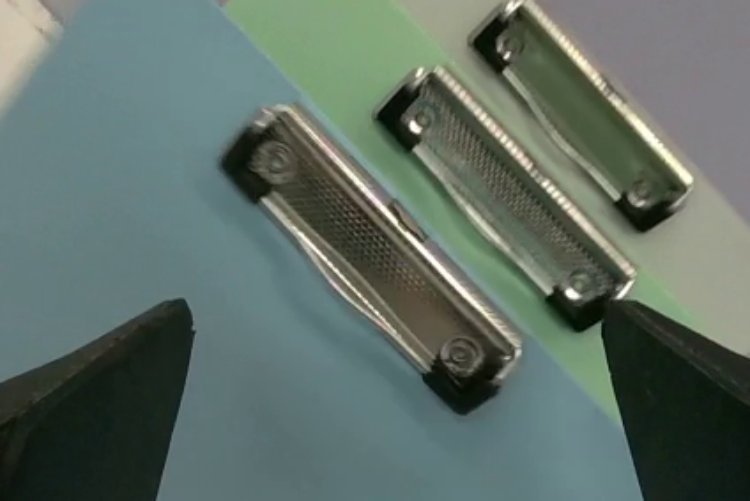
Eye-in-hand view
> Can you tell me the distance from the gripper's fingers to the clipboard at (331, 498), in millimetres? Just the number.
97
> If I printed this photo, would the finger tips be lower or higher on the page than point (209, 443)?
higher
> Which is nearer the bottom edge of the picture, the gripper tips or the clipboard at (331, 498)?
the clipboard at (331, 498)
